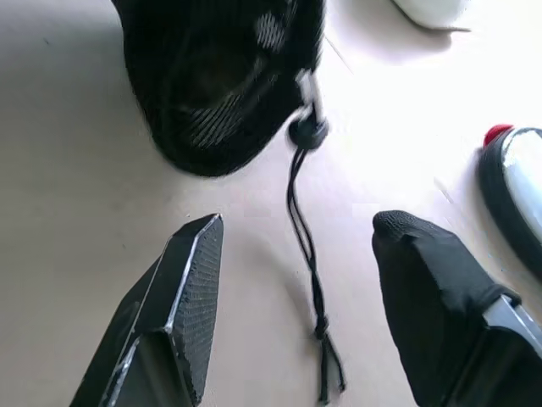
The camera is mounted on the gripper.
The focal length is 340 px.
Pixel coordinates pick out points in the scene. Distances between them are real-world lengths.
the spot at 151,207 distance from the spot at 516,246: 9 in
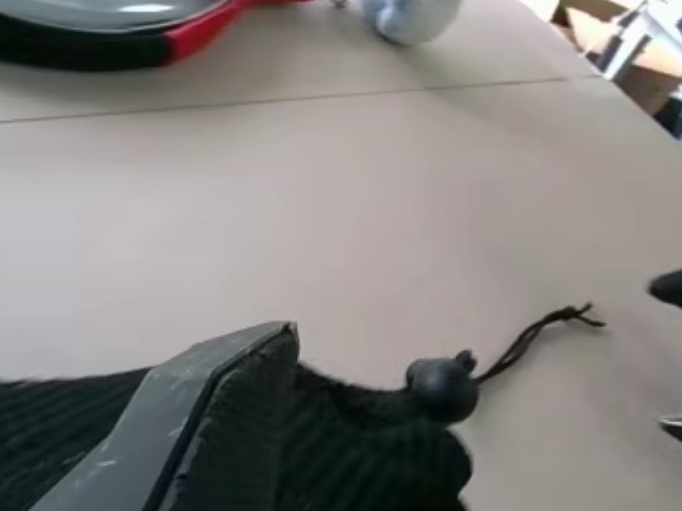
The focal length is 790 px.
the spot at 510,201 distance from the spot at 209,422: 13 in
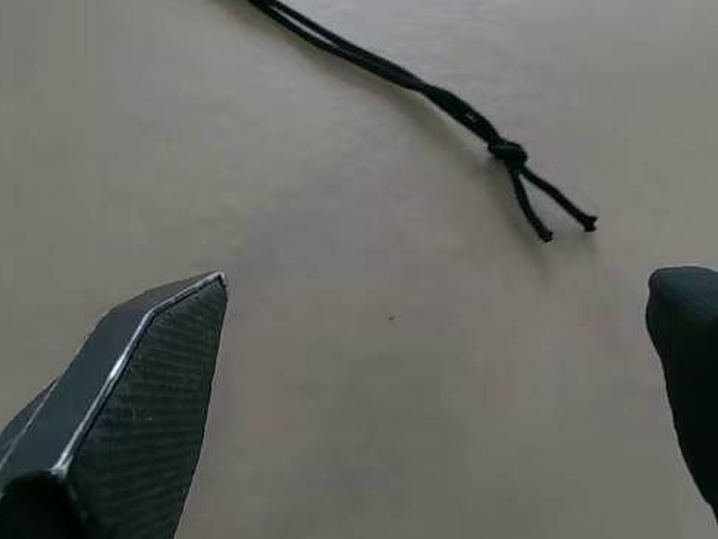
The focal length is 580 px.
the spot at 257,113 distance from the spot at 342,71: 1 in
